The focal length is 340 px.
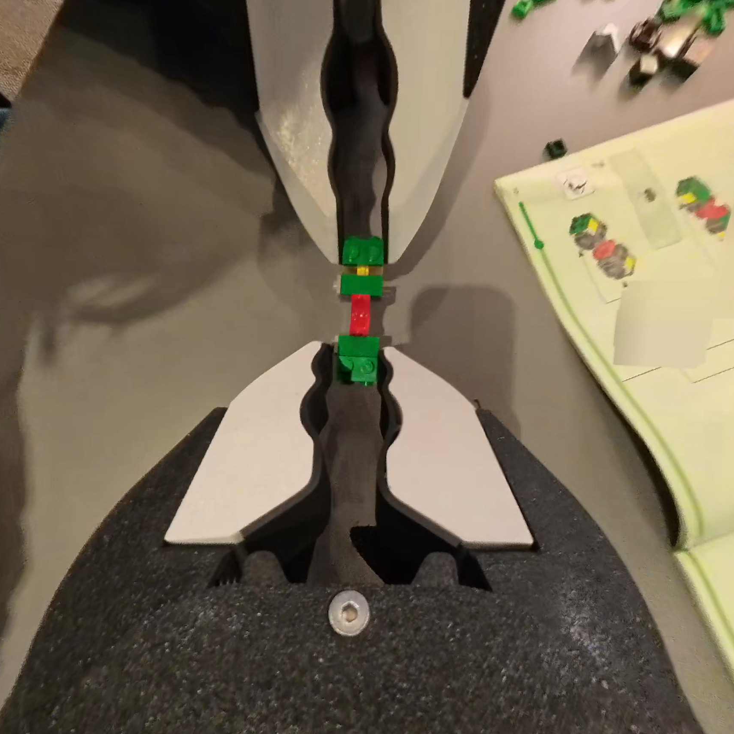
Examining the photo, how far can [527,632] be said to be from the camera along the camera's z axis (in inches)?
1.88

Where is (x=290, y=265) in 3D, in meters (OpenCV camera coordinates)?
(-0.038, -0.050, 0.170)

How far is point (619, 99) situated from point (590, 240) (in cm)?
8.7

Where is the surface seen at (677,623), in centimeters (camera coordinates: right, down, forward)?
(13.1, 10.9, 14.9)

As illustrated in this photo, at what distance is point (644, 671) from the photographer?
0.158ft

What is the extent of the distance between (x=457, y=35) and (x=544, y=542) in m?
0.138

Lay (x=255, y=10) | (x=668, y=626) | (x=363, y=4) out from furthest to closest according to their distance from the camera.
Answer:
(x=668, y=626)
(x=363, y=4)
(x=255, y=10)

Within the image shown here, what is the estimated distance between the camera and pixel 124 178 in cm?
17.3

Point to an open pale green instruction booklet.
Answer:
(662,342)

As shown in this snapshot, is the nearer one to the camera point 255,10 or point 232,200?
point 255,10

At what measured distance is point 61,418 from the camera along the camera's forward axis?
15.0 centimetres

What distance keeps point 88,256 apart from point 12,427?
8.6 cm

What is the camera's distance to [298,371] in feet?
0.353

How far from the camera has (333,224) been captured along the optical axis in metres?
0.127

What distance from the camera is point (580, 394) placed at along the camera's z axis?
0.166 meters

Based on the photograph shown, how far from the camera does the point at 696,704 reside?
0.144 metres

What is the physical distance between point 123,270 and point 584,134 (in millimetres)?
247

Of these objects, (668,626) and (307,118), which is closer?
(307,118)
